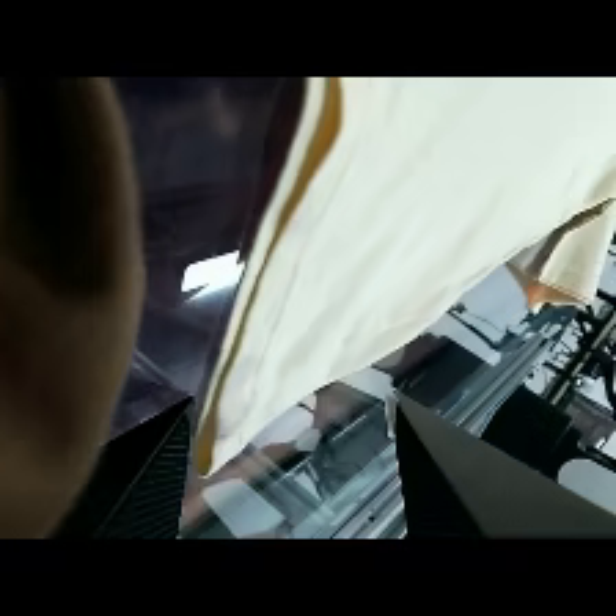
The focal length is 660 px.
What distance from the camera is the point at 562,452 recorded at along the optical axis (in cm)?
72.7

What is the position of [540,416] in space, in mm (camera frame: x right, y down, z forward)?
(289, 112, 755)

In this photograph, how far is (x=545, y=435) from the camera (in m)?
0.74

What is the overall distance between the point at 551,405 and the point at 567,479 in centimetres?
9.7

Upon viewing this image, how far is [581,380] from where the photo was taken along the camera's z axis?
3.03 meters

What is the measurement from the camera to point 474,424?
67.0 centimetres

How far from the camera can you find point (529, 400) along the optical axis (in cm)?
77.4

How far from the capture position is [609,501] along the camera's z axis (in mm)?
699

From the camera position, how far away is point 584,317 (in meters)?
2.91

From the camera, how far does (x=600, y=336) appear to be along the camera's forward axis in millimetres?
2871

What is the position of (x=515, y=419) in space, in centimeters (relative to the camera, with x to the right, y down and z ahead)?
(26.2, 11.5, 75.6)

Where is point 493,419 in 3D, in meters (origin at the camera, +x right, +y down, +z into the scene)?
(0.239, 0.117, 0.764)

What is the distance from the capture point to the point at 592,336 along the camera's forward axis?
2.91 meters
